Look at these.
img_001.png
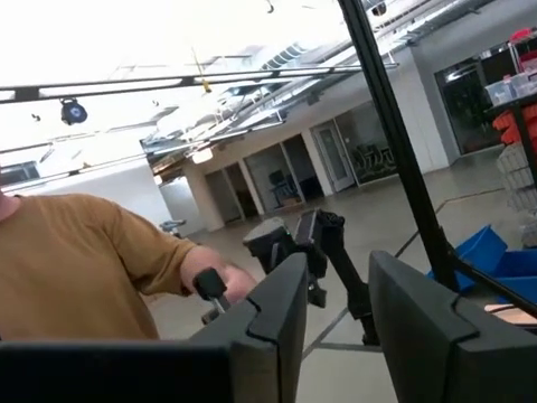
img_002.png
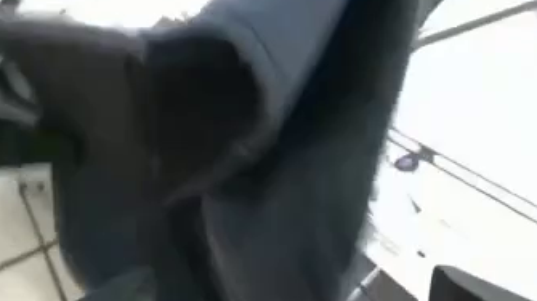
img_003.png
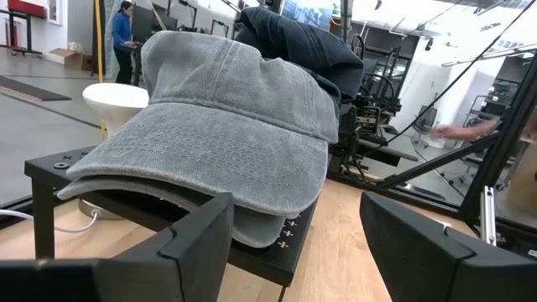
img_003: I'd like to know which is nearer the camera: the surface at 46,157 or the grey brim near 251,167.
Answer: the grey brim near 251,167
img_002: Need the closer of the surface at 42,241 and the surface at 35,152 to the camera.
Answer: the surface at 35,152
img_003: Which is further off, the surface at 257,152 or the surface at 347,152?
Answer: the surface at 347,152
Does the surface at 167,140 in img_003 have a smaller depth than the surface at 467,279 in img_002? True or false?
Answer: false
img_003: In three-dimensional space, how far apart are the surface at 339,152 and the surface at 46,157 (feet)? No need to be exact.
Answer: 2 ft
